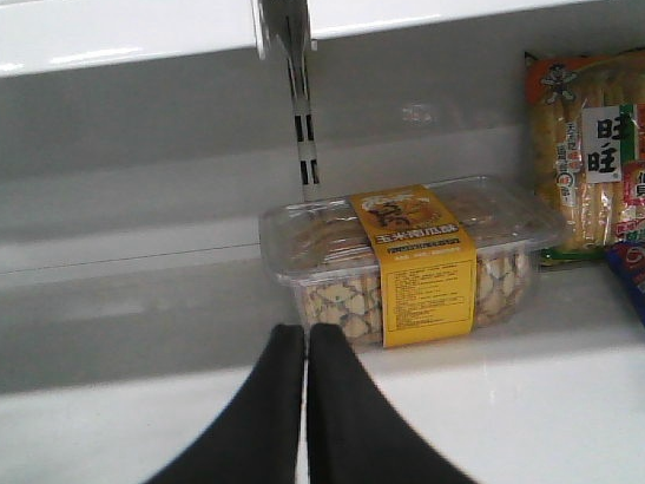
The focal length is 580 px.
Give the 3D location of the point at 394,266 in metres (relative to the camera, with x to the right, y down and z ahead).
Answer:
(0.054, 0.018, 0.435)

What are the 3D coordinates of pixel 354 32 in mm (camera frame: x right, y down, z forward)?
(12, -77, 211)

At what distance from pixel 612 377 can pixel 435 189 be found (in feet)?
0.704

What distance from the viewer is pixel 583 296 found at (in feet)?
1.722

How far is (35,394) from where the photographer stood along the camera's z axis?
0.492m

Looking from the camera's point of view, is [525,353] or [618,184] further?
[618,184]

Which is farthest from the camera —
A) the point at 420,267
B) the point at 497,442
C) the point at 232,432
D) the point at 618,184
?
the point at 618,184

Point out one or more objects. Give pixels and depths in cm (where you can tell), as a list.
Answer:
- snack bag [598, 151]: 55.4 cm
- clear biscuit box [403, 256]

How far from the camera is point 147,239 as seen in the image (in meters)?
0.659

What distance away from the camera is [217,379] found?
0.481m

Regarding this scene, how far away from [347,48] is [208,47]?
1.187ft

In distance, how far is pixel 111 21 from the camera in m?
0.232

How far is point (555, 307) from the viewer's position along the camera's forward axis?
514mm

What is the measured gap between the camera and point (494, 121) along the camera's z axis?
1.992 ft

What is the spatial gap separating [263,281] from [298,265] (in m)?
0.165

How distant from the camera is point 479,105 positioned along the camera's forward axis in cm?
59.9

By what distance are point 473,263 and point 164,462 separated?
0.861 ft

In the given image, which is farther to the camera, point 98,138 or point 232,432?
point 98,138
